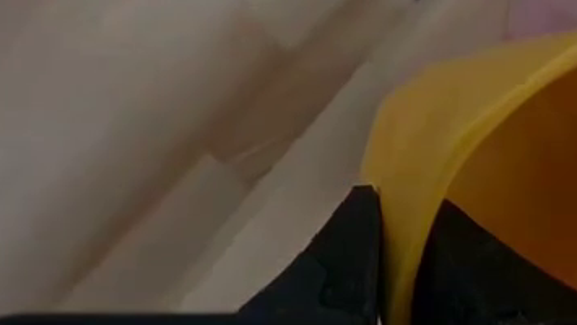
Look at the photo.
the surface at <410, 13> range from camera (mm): 210
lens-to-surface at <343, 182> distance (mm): 201
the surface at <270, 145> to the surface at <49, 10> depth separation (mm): 69
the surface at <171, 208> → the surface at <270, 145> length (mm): 72
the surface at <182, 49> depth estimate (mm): 310
